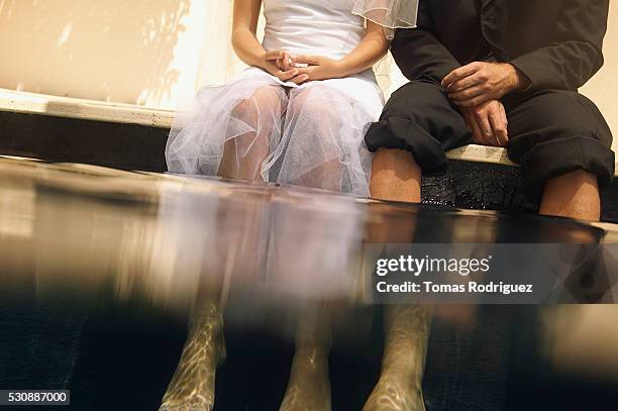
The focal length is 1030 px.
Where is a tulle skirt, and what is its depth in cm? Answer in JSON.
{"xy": [281, 132], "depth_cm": 222.9}
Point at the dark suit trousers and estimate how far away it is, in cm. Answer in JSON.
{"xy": [531, 131], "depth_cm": 205.7}
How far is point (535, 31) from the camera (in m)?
2.208
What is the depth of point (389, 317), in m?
1.156
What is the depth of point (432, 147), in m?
1.994
